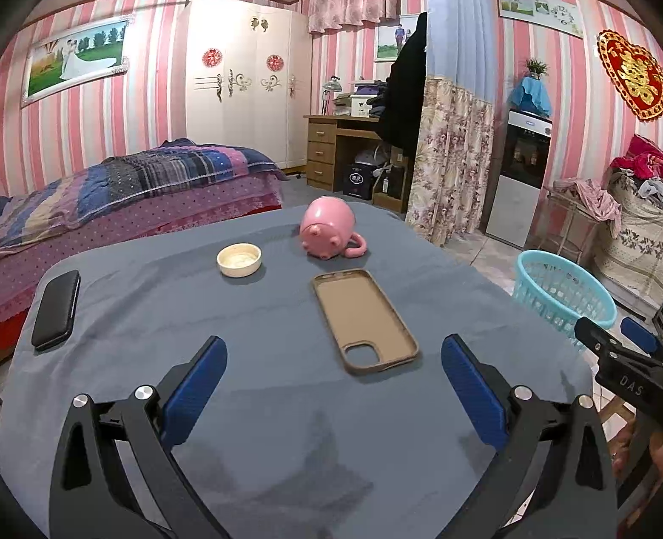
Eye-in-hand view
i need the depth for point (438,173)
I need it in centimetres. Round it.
110 centimetres
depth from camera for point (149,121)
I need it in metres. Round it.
1.99 metres
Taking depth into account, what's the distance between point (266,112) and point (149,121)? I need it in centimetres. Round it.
134 centimetres
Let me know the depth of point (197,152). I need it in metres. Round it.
1.10 metres
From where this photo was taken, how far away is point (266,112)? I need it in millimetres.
2422 millimetres
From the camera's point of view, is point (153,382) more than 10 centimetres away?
yes
